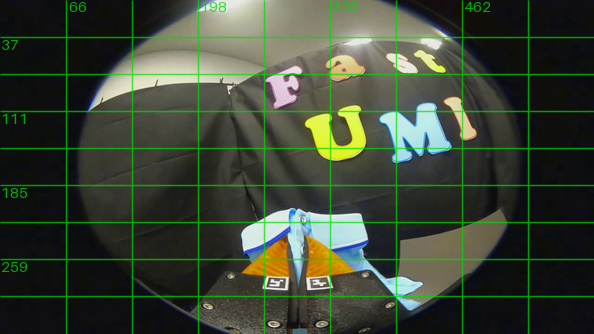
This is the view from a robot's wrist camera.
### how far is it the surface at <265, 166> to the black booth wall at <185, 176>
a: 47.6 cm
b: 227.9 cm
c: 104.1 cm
a: 47.6 cm

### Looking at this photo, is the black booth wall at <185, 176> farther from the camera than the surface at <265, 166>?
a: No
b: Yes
a: No

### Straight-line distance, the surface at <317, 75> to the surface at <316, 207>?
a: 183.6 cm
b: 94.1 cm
b: 94.1 cm

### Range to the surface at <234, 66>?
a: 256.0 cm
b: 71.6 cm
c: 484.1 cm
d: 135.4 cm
d: 135.4 cm

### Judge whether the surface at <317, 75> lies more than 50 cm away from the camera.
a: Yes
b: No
a: Yes

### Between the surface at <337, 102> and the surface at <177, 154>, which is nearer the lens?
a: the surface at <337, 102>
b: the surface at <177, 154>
b: the surface at <177, 154>

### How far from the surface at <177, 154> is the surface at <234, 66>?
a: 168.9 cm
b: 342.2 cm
a: 168.9 cm

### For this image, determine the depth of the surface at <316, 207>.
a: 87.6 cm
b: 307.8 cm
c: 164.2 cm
a: 87.6 cm

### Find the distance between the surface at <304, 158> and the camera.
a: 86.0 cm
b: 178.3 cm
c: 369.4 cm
a: 86.0 cm

